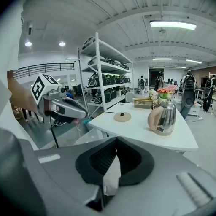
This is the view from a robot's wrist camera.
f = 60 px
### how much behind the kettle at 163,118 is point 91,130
91.1 centimeters

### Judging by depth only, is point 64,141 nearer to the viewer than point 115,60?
yes

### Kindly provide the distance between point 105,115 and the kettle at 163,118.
51.6 centimeters

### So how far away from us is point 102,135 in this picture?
64.5 centimeters

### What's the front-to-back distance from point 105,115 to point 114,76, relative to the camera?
98.7 centimeters

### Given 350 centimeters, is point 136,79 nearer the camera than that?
no

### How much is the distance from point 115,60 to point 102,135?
230.0 centimeters

